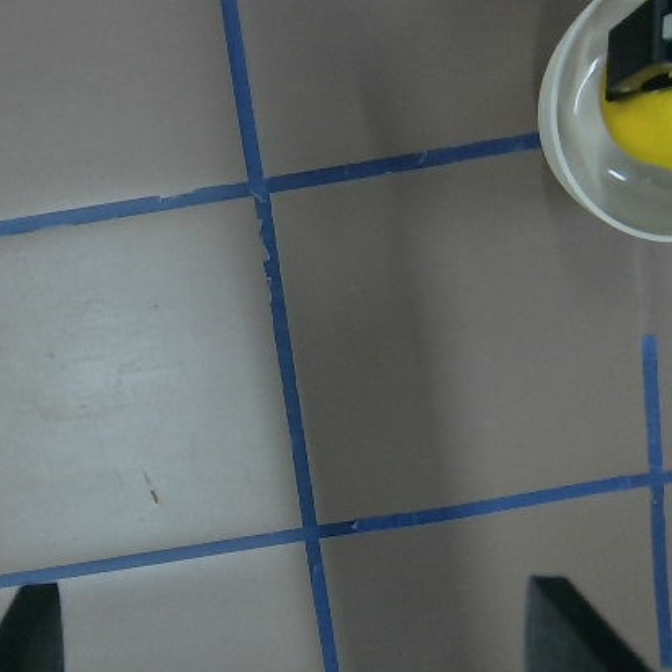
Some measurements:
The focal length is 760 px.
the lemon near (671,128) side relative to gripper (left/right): right
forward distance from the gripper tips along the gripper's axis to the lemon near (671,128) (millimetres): 269
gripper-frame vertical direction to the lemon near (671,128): up
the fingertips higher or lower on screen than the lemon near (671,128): lower
